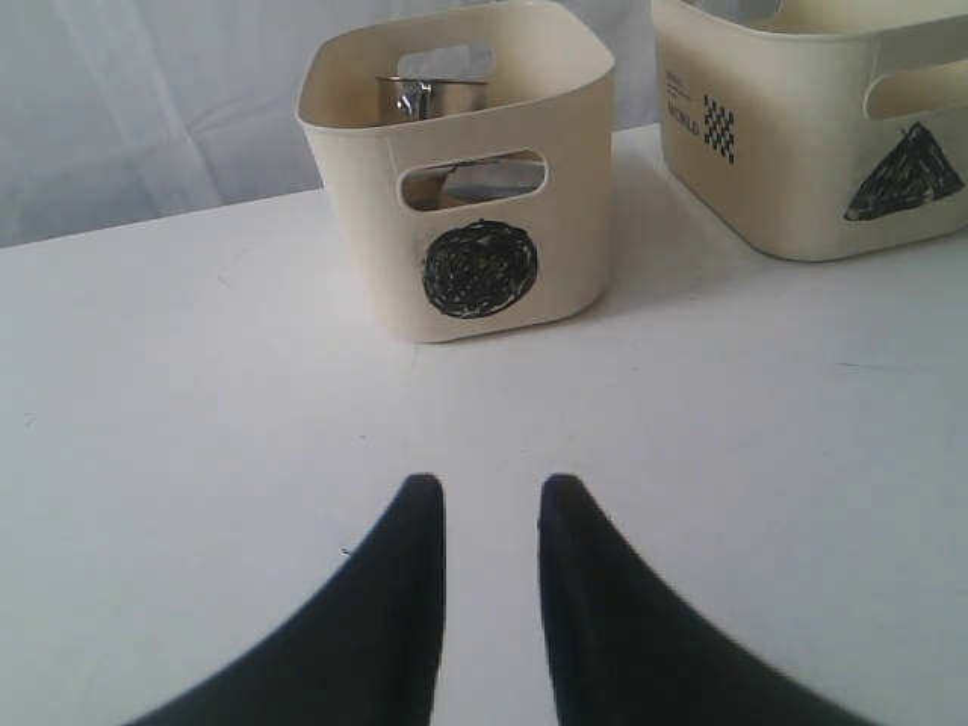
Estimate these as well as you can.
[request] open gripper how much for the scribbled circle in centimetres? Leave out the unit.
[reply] 7.2
